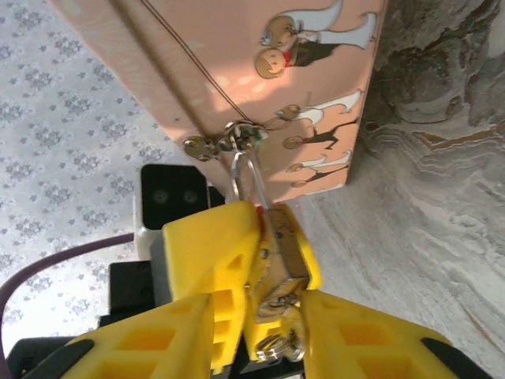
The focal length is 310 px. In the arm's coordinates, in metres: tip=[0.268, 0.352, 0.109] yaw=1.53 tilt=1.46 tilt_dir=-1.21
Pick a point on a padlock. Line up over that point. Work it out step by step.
Padlock: pixel (279, 250)
Going straight down, the gripper lands at: (261, 305)
Offset right in the image ≈ -0.010 m, ignoring height (the point only appears right of the landing spot because of the viewpoint)
Offset up in the image ≈ 0.015 m
Image right, in the arm's axes = (cos(yaw), sin(yaw)) = (cos(1.53), sin(1.53)) = (0.041, 0.999)
Image up, in the arm's axes = (-sin(yaw), cos(yaw)) = (-0.999, 0.041)
Move = offset right * image right + offset up * image up = -0.010 * (0.041, 0.999) + 0.015 * (-0.999, 0.041) = (-0.015, -0.009) m
Goal = tip + move = (0.268, 0.352) + (-0.015, -0.009) = (0.253, 0.343) m
Distance to move = sqrt((-0.015)^2 + (-0.009)^2) = 0.017 m
Lined up to begin with (within 0.02 m)? 0.017 < 0.02, so yes
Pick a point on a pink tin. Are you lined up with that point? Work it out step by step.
Pink tin: pixel (260, 63)
Going straight down, the gripper lands at: (261, 305)
Offset right in the image ≈ -0.065 m
Offset up in the image ≈ 0.044 m
Image right, in the arm's axes = (cos(yaw), sin(yaw)) = (cos(1.53), sin(1.53)) = (0.041, 0.999)
Image up, in the arm's axes = (-sin(yaw), cos(yaw)) = (-0.999, 0.041)
Move = offset right * image right + offset up * image up = -0.065 * (0.041, 0.999) + 0.044 * (-0.999, 0.041) = (-0.047, -0.063) m
Goal = tip + move = (0.268, 0.352) + (-0.047, -0.063) = (0.221, 0.289) m
Distance to move = sqrt((-0.047)^2 + (-0.063)^2) = 0.079 m
Lined up (within 0.02 m)? 0.079 >= 0.02, so no
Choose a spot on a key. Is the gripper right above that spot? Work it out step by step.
Key: pixel (272, 346)
Going straight down, the gripper lands at: (261, 305)
Offset right in the image ≈ 0.003 m
Offset up in the image ≈ -0.038 m
Image right, in the arm's axes = (cos(yaw), sin(yaw)) = (cos(1.53), sin(1.53)) = (0.041, 0.999)
Image up, in the arm's axes = (-sin(yaw), cos(yaw)) = (-0.999, 0.041)
Move = offset right * image right + offset up * image up = 0.003 * (0.041, 0.999) + (-0.038) * (-0.999, 0.041) = (0.038, 0.001) m
Goal = tip + move = (0.268, 0.352) + (0.038, 0.001) = (0.306, 0.353) m
Distance to move = sqrt(0.038^2 + 0.001^2) = 0.038 m
Lined up (within 0.02 m)? 0.038 >= 0.02, so no
